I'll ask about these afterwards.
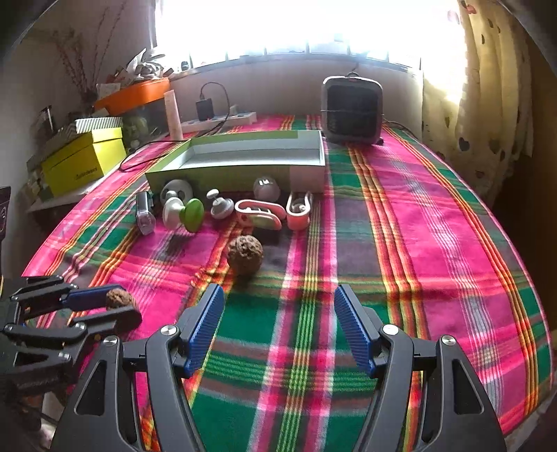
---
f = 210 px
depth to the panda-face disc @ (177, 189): 23.1 cm.
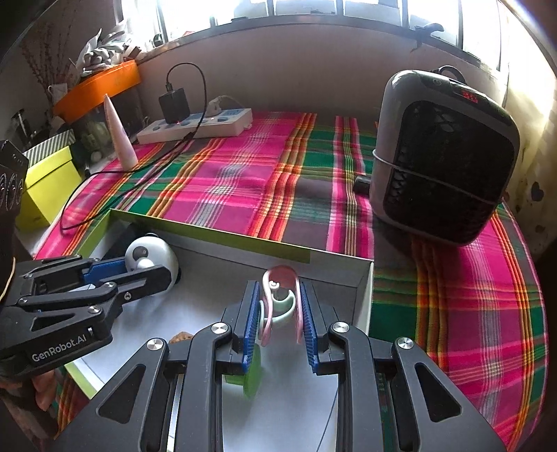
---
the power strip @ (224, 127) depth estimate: 30.6 cm.
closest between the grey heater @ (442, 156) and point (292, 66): The grey heater @ (442, 156).
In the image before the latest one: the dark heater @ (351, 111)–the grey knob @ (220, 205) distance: 29.5 cm.
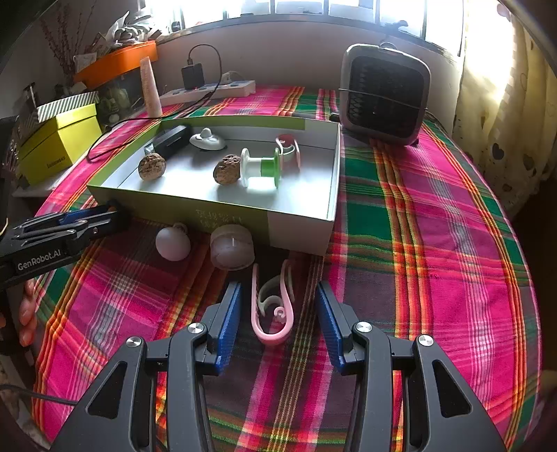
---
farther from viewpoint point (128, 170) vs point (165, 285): Point (128, 170).
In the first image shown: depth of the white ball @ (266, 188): 21.5 cm.
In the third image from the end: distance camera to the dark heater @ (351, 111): 32.4 cm.
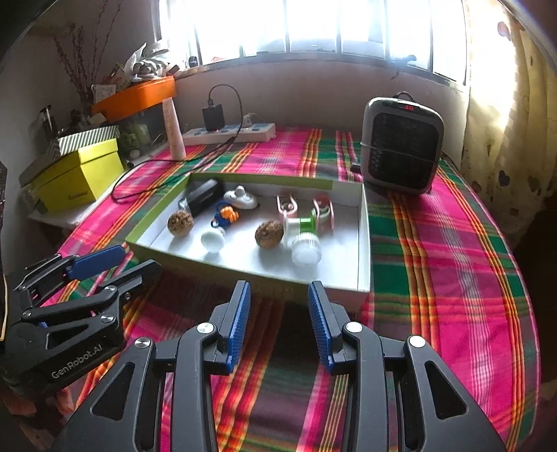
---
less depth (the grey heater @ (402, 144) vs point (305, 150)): The grey heater @ (402, 144).
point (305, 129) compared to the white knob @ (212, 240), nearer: The white knob @ (212, 240).
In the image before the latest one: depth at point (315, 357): 10.2 cm.
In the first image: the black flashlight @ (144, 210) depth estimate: 19.8 cm.
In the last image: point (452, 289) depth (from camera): 15.8 cm.
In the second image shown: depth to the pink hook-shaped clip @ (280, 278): 12.6 cm.
